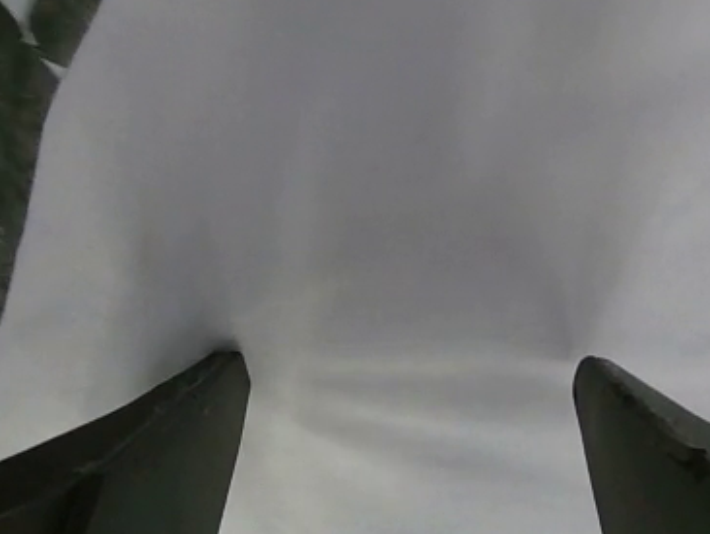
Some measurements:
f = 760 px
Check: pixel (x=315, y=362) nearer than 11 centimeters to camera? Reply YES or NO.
NO
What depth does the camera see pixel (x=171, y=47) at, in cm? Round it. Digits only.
13
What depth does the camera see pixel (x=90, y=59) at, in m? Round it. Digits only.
0.13
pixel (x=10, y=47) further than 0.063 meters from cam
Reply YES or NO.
YES
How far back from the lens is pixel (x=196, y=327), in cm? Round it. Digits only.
15
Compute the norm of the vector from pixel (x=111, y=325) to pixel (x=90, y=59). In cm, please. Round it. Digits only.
5
